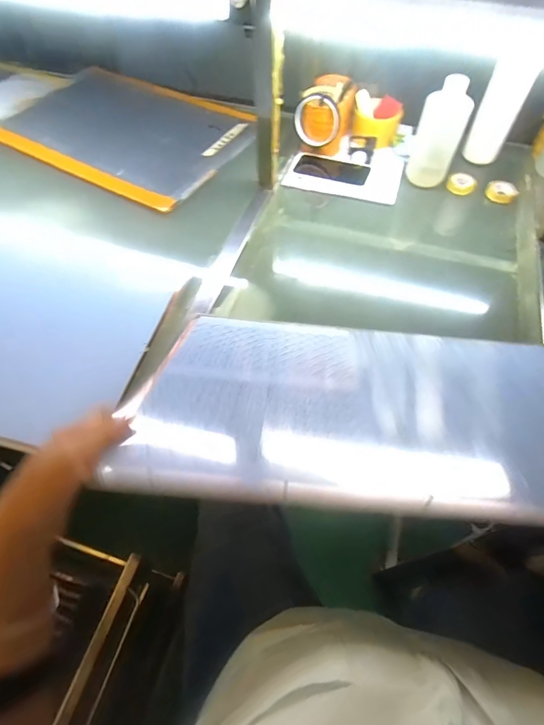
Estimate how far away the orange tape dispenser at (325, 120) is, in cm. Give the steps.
Edges: (326, 74), (326, 156)
Real size ≈ 16.1 cm
Size in pixels = 156 − 74 = 82 px
Focal length ≈ 390 px
Distance from the camera = focal length × real size / size in pixels = 390 × 16.1 / 82 = 76.6 cm
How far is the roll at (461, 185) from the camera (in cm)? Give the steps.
Edges: (445, 184), (477, 184)
Real size ≈ 6.0 cm
Size in pixels = 477 − 445 = 32 px
Distance from the camera = focal length × real size / size in pixels = 390 × 6.0 / 32 = 73.1 cm
